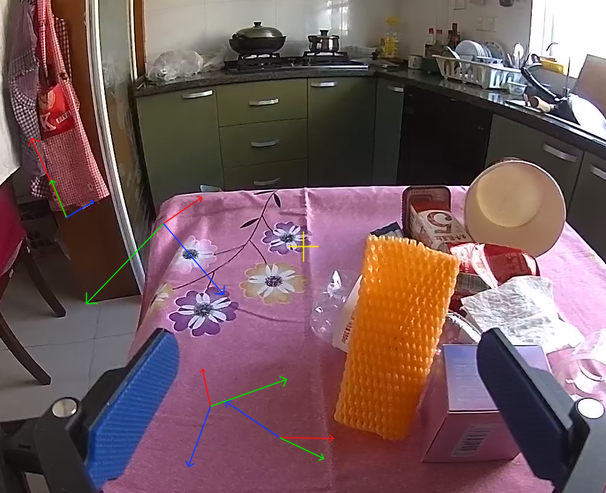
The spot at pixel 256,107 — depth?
172.1 cm

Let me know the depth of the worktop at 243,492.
20.5 cm

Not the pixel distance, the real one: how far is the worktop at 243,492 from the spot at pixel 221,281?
24.4 cm

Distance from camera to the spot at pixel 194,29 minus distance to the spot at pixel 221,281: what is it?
141.9 cm

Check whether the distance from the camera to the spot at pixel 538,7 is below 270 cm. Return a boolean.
true

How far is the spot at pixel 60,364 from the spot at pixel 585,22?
270.0 cm

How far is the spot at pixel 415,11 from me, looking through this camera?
193.8 cm

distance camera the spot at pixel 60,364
112.2 cm

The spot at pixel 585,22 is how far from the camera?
102.4 cm

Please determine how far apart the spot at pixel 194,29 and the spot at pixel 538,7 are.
193.5 cm

